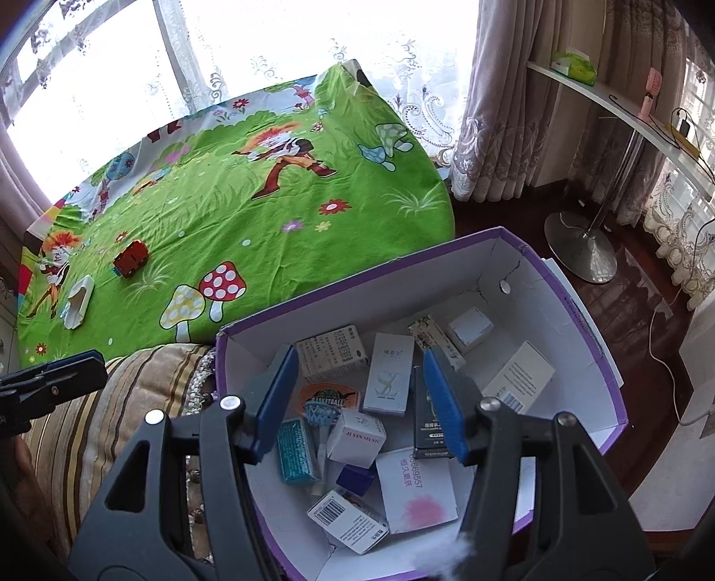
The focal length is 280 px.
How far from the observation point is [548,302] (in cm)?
22.8

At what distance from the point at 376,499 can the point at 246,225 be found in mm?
334

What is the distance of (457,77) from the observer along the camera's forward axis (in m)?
0.742

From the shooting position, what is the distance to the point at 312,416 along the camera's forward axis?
0.781 ft

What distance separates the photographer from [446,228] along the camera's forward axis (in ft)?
0.900

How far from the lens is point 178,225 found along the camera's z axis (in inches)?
13.02

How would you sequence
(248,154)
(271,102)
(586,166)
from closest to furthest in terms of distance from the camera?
(248,154)
(271,102)
(586,166)

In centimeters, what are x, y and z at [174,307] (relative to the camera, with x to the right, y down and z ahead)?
(-20.3, 3.3, 24.8)

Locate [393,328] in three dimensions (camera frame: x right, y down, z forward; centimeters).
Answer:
(3.6, 6.0, 31.6)

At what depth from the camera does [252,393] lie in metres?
0.081

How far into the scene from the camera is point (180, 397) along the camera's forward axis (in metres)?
0.163

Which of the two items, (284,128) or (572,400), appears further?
(284,128)

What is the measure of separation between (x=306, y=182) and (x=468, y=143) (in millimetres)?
777

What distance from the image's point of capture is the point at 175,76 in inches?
18.75

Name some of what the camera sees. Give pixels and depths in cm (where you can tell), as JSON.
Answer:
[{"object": "box", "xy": [576, 313], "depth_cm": 19.2}, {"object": "barcode-labelled carton", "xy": [349, 520]}]

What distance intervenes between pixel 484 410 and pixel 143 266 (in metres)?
0.410

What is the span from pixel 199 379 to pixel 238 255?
0.143 meters

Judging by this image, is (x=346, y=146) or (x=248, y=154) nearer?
(x=346, y=146)
